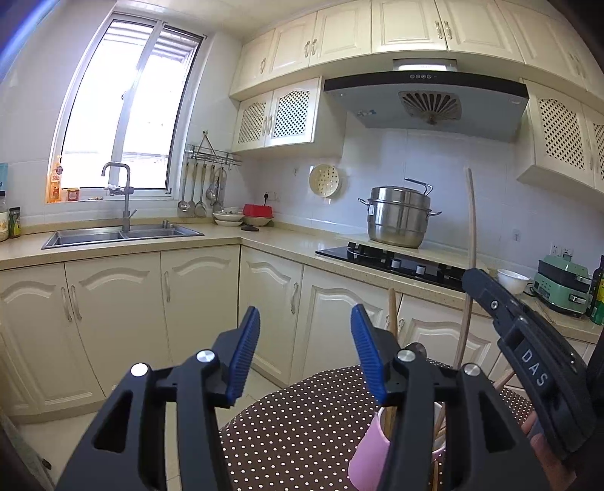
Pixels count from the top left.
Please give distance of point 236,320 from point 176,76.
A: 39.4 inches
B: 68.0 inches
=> B
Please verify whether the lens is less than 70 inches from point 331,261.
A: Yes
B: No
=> A
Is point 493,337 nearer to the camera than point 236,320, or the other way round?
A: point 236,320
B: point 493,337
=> B
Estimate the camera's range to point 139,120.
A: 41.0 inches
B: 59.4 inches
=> A
